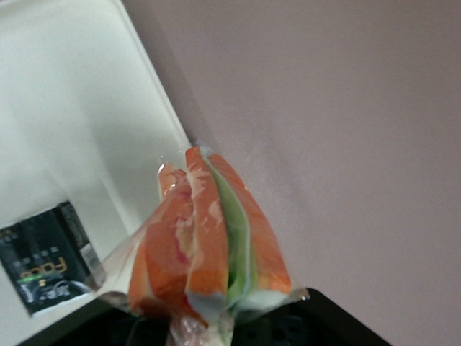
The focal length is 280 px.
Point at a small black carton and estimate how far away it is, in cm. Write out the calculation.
Position in the image: (50, 266)
Edge pixels: (31, 217), (66, 301)
Span in pixels = √((66 − 31)² + (301 − 217)²) = 91 px
Physical span ≈ 6.8 cm
Depth = focal length × physical span ÷ span in pixels = 280 × 6.8 ÷ 91 = 20.9 cm
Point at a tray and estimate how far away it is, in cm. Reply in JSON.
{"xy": [73, 108], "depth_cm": 22.2}
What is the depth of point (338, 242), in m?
0.27
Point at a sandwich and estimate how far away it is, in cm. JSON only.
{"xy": [209, 238], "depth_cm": 9.1}
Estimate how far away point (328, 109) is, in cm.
25.0
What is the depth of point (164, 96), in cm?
23.0
